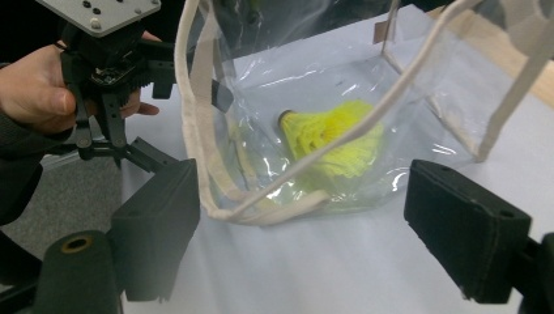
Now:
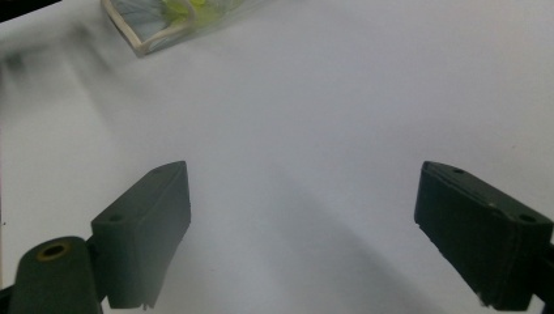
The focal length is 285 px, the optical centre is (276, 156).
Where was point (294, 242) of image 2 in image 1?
out of view
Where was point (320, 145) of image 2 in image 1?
out of view
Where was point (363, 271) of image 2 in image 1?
out of view
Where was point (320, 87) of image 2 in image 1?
out of view
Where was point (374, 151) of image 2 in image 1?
out of view
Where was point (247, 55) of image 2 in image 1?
[379, 285]
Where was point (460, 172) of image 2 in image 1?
on the gripper
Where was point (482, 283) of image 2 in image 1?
on the gripper
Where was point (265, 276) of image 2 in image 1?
out of view
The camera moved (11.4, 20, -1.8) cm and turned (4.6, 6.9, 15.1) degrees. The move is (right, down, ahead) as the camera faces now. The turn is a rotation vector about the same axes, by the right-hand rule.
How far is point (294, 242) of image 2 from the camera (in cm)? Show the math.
Match in image 1: out of view, so can't triangulate
Depth by eye ≈ 14.7 cm
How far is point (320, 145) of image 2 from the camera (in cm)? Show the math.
Match in image 1: out of view, so can't triangulate
Depth by eye ≈ 18.4 cm
